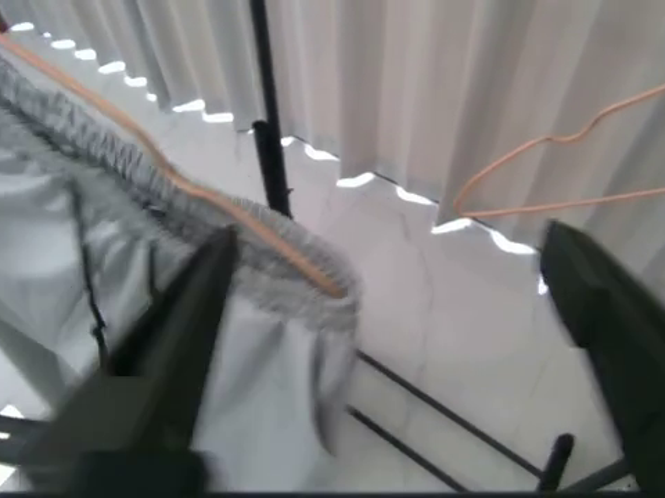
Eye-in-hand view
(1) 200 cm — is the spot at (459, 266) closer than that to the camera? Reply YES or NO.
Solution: YES
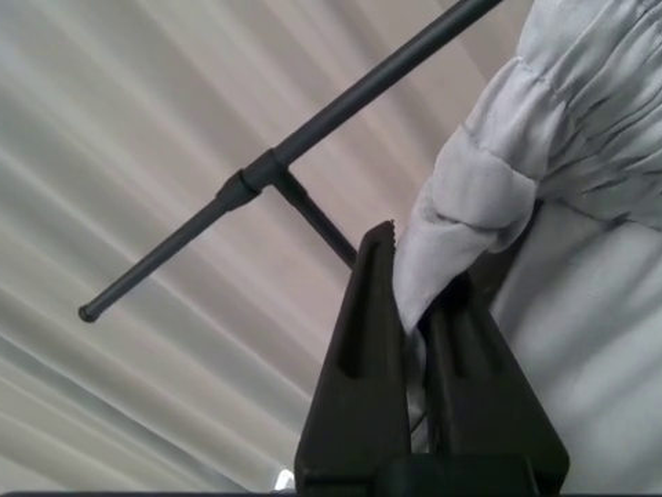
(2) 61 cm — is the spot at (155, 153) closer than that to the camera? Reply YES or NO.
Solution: NO
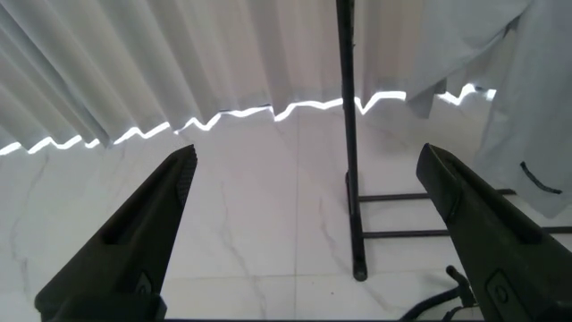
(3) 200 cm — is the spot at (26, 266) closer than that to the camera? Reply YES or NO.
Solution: YES
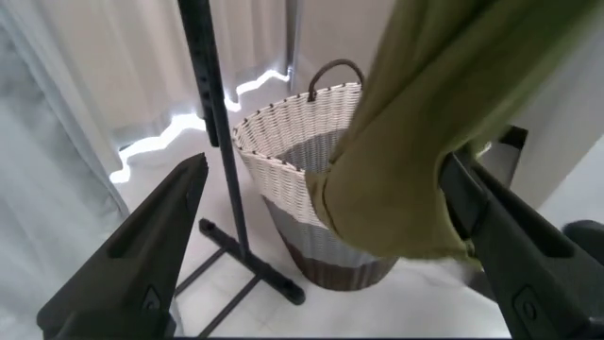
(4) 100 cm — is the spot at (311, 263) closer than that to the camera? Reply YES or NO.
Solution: YES
